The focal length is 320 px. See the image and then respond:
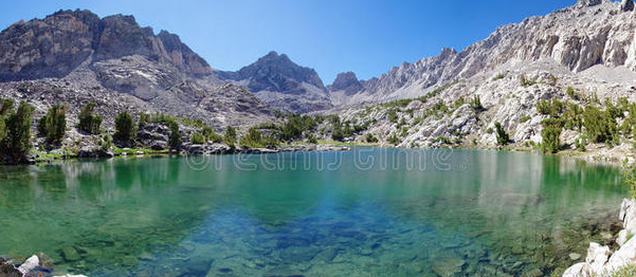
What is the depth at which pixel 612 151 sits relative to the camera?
64567 millimetres

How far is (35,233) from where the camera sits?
18.7m

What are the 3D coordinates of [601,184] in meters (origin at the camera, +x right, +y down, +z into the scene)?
(31.23, 5.09, 33.79)

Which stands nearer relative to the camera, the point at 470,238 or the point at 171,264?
the point at 171,264

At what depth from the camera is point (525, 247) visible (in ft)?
51.3

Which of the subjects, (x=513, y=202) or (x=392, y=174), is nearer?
(x=513, y=202)

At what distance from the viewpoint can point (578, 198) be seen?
89.0ft

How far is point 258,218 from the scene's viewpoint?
74.3 feet

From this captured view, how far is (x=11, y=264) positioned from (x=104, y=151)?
8224 centimetres

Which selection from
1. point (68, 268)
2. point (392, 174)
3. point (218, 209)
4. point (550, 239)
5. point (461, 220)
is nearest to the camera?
point (68, 268)

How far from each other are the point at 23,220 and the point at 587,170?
6474 cm

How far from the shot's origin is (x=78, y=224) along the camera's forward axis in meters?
20.7

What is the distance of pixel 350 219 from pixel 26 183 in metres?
37.9

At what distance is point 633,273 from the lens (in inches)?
307

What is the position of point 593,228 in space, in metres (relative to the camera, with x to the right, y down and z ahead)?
(16.32, 5.38, 18.16)

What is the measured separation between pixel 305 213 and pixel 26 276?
16.2m

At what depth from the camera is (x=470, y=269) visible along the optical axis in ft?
44.6

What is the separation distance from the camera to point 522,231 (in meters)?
18.3

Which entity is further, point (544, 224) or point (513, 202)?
point (513, 202)

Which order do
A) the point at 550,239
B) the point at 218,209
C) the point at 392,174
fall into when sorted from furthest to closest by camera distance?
the point at 392,174 → the point at 218,209 → the point at 550,239

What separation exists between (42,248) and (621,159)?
7785cm

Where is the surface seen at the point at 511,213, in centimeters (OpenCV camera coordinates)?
(1420, 549, 2262)

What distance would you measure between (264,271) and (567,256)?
14.1 m
